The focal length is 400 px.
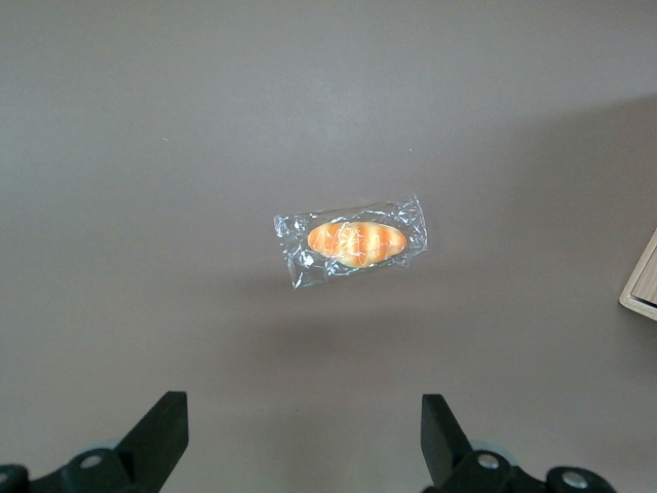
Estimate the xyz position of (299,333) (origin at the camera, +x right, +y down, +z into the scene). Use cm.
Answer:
(-4.5, 11.3, 55.5)

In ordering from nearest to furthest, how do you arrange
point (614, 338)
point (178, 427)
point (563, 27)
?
point (178, 427) < point (563, 27) < point (614, 338)

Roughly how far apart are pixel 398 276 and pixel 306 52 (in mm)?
313

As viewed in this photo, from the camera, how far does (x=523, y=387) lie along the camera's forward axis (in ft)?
1.889

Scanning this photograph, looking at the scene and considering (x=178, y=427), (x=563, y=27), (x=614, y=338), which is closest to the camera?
(x=178, y=427)

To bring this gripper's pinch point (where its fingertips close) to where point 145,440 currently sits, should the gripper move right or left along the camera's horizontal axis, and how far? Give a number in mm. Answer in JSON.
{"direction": "left", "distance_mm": 42}

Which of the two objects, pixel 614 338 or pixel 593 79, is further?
pixel 614 338

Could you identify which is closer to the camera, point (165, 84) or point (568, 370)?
point (165, 84)

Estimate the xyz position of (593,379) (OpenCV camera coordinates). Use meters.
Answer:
(0.382, 0.186, 0.576)

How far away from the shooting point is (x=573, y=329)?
56.3 centimetres

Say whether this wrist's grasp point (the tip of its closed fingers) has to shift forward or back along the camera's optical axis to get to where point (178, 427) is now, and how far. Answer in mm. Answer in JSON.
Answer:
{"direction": "back", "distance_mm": 24}

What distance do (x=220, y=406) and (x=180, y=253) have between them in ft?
0.747

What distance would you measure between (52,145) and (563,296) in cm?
71.3

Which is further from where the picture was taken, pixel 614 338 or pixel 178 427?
pixel 614 338

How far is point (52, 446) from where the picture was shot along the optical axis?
57.6cm

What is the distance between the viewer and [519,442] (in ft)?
1.931

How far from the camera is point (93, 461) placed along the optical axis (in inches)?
3.93

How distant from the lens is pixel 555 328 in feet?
1.843

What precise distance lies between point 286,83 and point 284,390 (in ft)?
1.368

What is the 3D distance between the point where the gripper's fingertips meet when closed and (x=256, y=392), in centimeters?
44.2

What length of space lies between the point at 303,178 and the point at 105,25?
12.06 inches

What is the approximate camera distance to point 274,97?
505 mm

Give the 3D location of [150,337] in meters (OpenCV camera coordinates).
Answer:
(-0.253, 0.119, 0.553)

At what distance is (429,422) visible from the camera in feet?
0.443

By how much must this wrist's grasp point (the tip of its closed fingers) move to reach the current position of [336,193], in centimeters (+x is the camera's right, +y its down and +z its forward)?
(1.8, -12.9, 36.2)

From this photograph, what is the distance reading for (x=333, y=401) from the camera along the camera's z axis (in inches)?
22.55

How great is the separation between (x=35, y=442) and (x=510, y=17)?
870mm
